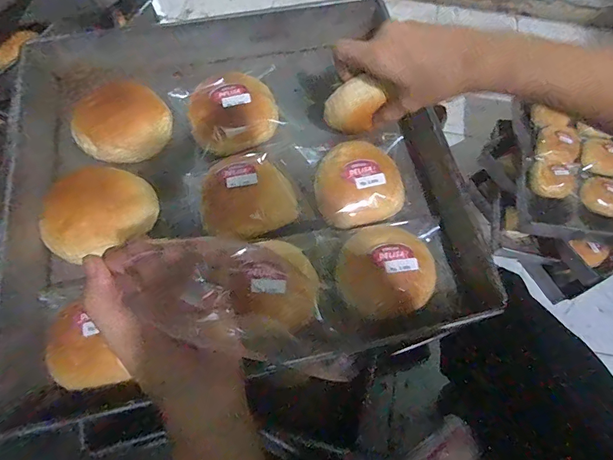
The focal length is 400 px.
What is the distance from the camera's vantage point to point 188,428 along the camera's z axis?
0.872 feet

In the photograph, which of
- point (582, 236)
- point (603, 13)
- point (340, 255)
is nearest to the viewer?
point (340, 255)

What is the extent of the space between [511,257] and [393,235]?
0.714 metres

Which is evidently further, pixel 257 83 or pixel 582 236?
pixel 582 236

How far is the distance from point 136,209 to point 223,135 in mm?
115

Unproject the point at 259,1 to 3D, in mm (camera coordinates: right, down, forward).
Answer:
(-157, -796, 1410)

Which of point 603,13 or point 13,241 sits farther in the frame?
point 603,13

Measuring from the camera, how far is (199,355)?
0.288m

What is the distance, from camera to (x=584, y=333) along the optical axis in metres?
0.909

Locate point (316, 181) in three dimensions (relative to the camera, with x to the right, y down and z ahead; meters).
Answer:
(0.011, -0.051, 0.414)

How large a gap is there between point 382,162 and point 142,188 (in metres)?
0.244

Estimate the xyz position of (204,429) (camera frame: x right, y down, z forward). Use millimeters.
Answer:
(-66, 132, 272)

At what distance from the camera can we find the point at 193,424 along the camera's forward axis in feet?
0.882

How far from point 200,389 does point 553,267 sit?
0.888 m

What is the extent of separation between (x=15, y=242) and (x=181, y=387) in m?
0.226

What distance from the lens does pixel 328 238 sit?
0.384m

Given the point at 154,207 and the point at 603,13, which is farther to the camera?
the point at 603,13

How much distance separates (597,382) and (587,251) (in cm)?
45.0

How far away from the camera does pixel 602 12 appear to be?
48.94 inches

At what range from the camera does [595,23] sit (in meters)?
1.283

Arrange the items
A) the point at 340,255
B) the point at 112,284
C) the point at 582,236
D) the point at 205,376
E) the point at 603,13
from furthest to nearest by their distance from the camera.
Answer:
the point at 603,13 > the point at 582,236 > the point at 340,255 > the point at 205,376 > the point at 112,284

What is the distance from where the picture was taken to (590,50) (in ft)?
4.552

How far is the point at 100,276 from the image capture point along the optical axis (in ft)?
0.825
